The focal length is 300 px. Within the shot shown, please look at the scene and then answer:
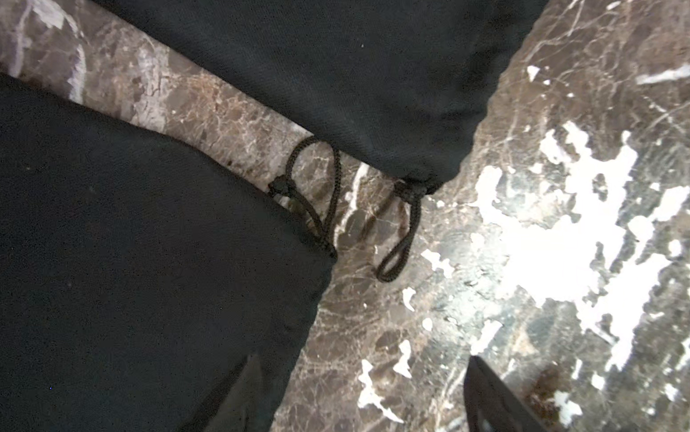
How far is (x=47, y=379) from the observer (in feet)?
0.514

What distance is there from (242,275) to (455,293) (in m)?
0.112

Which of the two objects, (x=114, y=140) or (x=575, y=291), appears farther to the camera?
(x=575, y=291)

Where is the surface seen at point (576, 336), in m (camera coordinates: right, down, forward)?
(0.135, 0.065, 0.171)

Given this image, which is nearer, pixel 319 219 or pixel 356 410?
pixel 319 219

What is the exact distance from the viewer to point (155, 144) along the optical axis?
0.457 feet

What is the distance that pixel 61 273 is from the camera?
0.487ft

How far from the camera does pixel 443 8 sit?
0.136 metres

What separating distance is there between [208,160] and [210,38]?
5.1 cm

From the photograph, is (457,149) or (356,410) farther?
(356,410)

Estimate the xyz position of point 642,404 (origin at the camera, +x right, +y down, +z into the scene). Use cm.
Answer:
(18.3, 10.7, 17.9)

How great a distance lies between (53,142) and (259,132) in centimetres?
8.9

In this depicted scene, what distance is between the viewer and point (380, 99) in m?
0.138

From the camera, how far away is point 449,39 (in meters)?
0.137

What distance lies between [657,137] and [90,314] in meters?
0.303

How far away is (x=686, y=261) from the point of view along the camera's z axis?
164mm

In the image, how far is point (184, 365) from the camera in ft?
0.512

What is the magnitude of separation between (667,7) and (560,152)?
0.281 feet

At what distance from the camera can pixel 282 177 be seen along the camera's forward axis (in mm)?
150

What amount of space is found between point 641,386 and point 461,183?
164 mm

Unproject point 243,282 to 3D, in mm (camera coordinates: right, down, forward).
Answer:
(-47, 29, 144)
